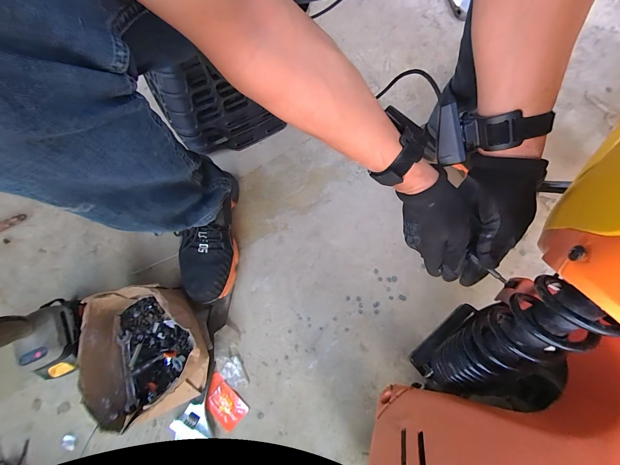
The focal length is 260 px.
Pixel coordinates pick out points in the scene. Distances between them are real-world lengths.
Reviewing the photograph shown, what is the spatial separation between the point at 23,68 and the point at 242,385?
503mm

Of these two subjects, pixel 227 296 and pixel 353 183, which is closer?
pixel 227 296

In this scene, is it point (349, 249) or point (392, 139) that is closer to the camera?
point (392, 139)

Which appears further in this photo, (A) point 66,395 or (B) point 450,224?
(A) point 66,395

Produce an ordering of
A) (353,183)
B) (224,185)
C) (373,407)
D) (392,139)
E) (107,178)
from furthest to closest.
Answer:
(353,183) > (373,407) > (224,185) > (392,139) > (107,178)

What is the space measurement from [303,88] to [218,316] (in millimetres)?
425

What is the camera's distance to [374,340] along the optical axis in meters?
0.506

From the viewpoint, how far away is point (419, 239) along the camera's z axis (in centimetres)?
31.9

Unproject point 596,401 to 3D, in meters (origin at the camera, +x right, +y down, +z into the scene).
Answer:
(0.191, 0.112, 0.173)

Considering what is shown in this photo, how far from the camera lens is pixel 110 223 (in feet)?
0.794

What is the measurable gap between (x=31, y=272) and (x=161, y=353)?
337 millimetres

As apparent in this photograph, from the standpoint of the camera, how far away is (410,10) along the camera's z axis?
0.736 metres

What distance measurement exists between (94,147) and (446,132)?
1.103ft

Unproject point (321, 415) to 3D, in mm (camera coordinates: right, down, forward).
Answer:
(20, 325, 464)

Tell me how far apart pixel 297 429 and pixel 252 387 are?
4.15 inches

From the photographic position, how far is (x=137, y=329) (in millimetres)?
487

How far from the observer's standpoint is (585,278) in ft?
0.428

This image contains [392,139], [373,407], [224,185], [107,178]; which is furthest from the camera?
[373,407]

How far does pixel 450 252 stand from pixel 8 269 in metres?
0.801

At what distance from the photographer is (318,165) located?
604mm

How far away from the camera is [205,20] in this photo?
176mm

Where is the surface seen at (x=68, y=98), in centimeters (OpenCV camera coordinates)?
(-13.7, -7.6, 14.7)

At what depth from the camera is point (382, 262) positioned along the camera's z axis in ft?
1.788
